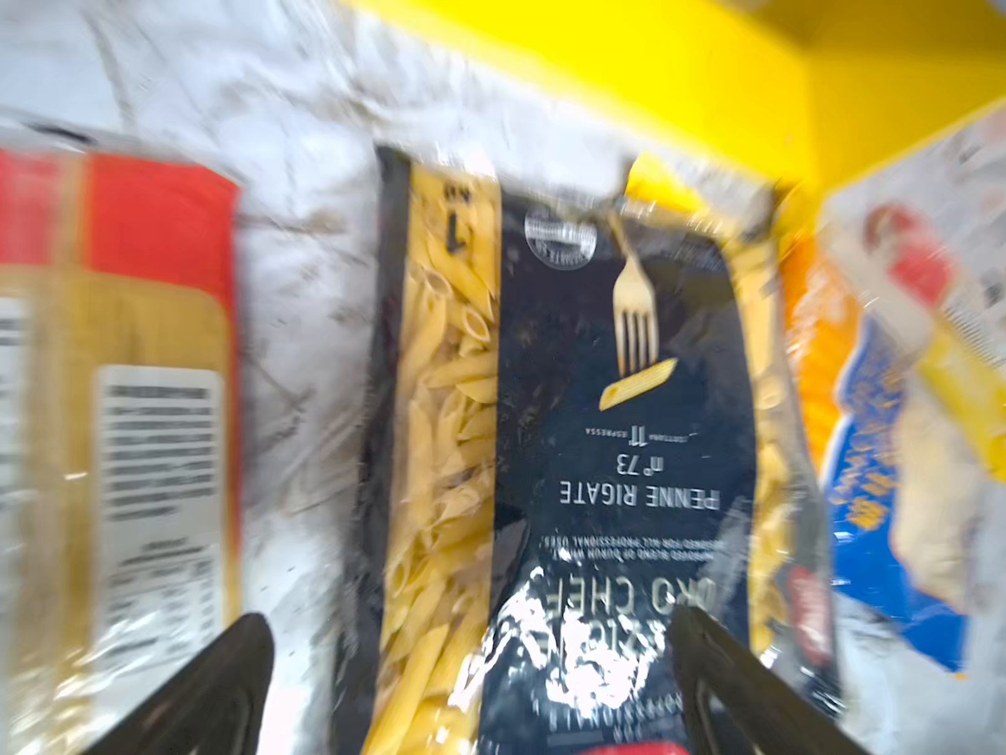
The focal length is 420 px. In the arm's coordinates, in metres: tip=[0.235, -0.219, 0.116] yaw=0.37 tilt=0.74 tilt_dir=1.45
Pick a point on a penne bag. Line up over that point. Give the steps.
Penne bag: pixel (588, 489)
Where the gripper would land: (401, 583)
Offset right in the picture ≈ 0.062 m
Offset up in the picture ≈ 0.030 m
Picture right, in the arm's axes = (cos(yaw), sin(yaw)) = (cos(0.37), sin(0.37)) = (0.932, 0.362)
Picture up, in the arm's axes = (-sin(yaw), cos(yaw)) = (-0.362, 0.932)
Move = offset right × picture right + offset up × picture up = 0.062 × (0.932, 0.362) + 0.030 × (-0.362, 0.932) = (0.047, 0.050) m
Goal = tip + move = (0.235, -0.219) + (0.047, 0.050) = (0.282, -0.169) m
Distance to move = √(0.047² + 0.050²) = 0.069 m
Lined up already (within 0.02 m)? 0.069 ≥ 0.02, so no
